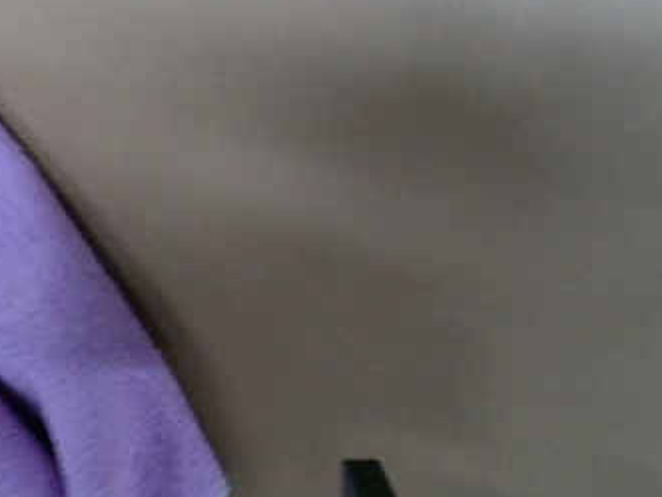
<question>Is distance camera to pixel (361, 190) smaller than 30 cm? True or false?</question>
<answer>true</answer>
<question>Estimate the camera's range to pixel (371, 448). (in cm) Leave out the unit.</question>
<answer>21.9</answer>
<question>I need the actual distance from pixel (419, 346) to pixel (12, 332), not the on-screen one. (in cm) Leave out the unit.</question>
<answer>11.9</answer>
<question>Depth reading at pixel (655, 450)? (in cm) Leave out the unit.</question>
<answer>19.9</answer>
<question>Less than 9 cm between the lens and pixel (12, 332)? True or false?</question>
<answer>false</answer>
